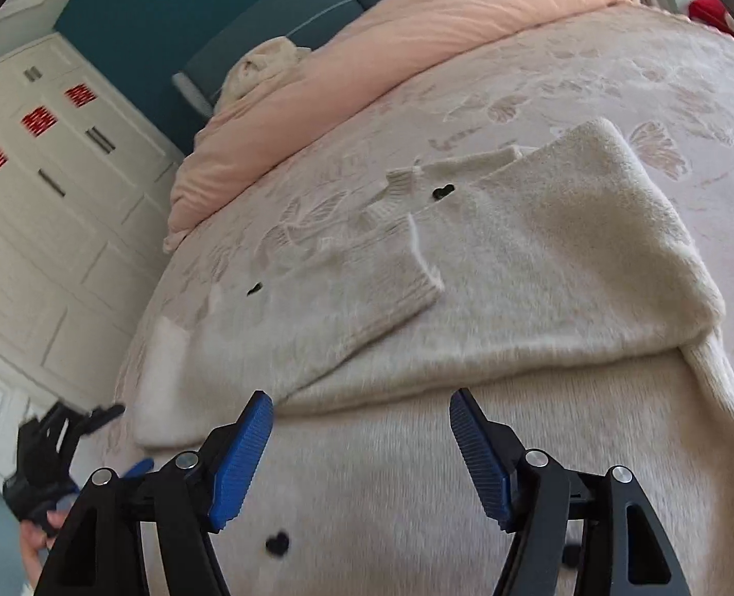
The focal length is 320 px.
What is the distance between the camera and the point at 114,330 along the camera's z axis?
1021 mm

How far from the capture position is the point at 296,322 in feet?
0.870

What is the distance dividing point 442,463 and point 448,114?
1.373 ft

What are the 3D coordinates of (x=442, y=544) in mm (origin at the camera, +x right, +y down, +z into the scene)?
(34, 107, 107)

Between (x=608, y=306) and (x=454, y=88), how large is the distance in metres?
0.469

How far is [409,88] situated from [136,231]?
1416 mm

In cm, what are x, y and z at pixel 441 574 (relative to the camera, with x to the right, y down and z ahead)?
(3.3, 11.9, 9.7)

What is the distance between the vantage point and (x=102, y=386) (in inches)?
34.94

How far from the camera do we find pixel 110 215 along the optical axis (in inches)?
44.69

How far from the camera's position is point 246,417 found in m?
0.095

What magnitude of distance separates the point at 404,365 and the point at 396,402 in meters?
0.022

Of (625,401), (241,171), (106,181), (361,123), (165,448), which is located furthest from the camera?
(106,181)

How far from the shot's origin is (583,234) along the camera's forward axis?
14.4 cm

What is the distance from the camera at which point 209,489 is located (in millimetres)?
63

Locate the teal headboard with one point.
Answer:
[283,11]

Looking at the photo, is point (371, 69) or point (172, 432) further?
point (371, 69)

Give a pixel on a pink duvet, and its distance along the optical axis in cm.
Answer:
(411, 47), 54.9 cm

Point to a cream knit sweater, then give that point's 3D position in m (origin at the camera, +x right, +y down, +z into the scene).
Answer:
(514, 290), at (0.083, -0.005, 0.168)

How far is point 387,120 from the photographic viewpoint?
1.575 feet

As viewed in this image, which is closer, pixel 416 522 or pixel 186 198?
pixel 416 522
